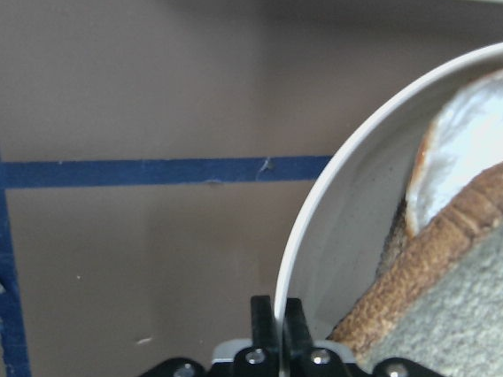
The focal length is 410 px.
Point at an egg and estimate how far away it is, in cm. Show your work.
Location: (475, 134)
Edges: (437, 114), (481, 171)
Size in pixels = √((481 − 437)² + (171 − 114)²) = 72 px
Real size ≈ 2.8 cm
Distance = focal length × real size / size in pixels = 410 × 2.8 / 72 = 15.9 cm
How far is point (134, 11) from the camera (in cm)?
14.2
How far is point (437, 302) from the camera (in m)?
0.17
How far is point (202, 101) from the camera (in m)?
0.15
